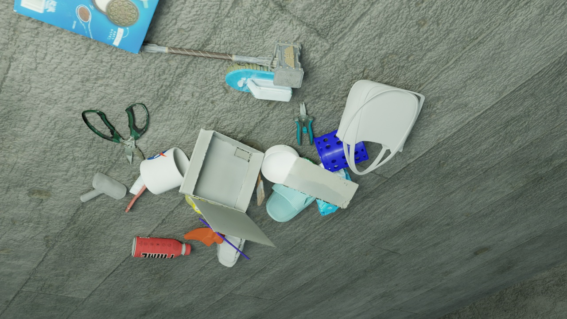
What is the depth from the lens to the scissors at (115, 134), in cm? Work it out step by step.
Edge pixels: (81, 116), (149, 116)
Physical size across the view ≈ 15.5 cm
Size in the image = 149 − 81 = 68 px
Focal length ≈ 410 px
Distance from the camera = focal length × physical size / size in the image = 410 × 15.5 / 68 = 93.5 cm
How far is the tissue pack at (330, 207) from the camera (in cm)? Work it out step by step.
Edge pixels: (347, 171), (320, 214)
Physical size across the view ≈ 14.5 cm
Size in the image = √((347 − 320)² + (214 − 171)²) = 51 px
Distance from the camera = focal length × physical size / size in the image = 410 × 14.5 / 51 = 116.6 cm
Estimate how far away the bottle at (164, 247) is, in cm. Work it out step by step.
Edge pixels: (132, 246), (190, 249)
Physical size across the view ≈ 18.5 cm
Size in the image = √((190 − 132)² + (249 − 246)²) = 58 px
Distance from the camera = focal length × physical size / size in the image = 410 × 18.5 / 58 = 130.8 cm
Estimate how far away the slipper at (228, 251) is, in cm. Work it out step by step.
Edge pixels: (236, 236), (225, 266)
Physical size across the view ≈ 10.2 cm
Size in the image = √((236 − 225)² + (266 − 236)²) = 32 px
Distance from the camera = focal length × physical size / size in the image = 410 × 10.2 / 32 = 130.7 cm
